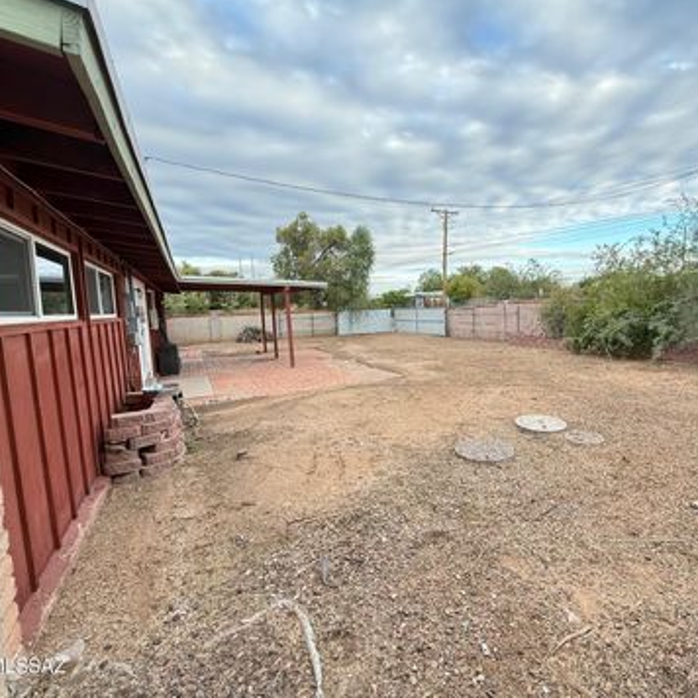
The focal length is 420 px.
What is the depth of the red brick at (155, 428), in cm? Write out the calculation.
Endpoints: (142, 428), (168, 428)
True size ≈ 24.8 cm
Size in the image = 168 - 142 = 26 px
Distance = focal length × true size / size in the image = 420 × 24.8 / 26 = 400.6 cm
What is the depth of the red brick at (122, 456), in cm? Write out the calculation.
Endpoints: (104, 456), (138, 455)
True size ≈ 30.5 cm
Size in the image = √((138 - 104)² + (456 - 455)²) = 34 px
Distance = focal length × true size / size in the image = 420 × 30.5 / 34 = 376.8 cm
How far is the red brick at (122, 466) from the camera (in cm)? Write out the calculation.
Endpoints: (103, 466), (142, 465)
True size ≈ 34.2 cm
Size in the image = √((142 - 103)² + (466 - 465)²) = 39 px
Distance = focal length × true size / size in the image = 420 × 34.2 / 39 = 368.3 cm
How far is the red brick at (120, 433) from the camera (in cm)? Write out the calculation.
Endpoints: (104, 436), (141, 433)
True size ≈ 33.4 cm
Size in the image = √((141 - 104)² + (436 - 433)²) = 37 px
Distance = focal length × true size / size in the image = 420 × 33.4 / 37 = 379.1 cm
